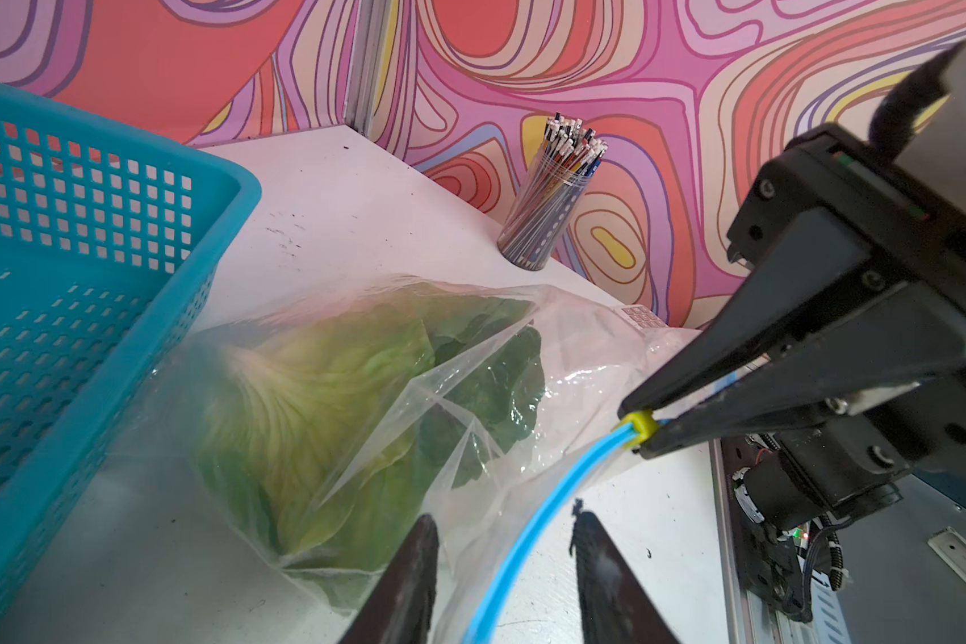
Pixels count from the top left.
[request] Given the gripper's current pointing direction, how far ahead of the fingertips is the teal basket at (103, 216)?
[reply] 0.222m
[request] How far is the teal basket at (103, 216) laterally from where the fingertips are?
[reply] left: 0.298m
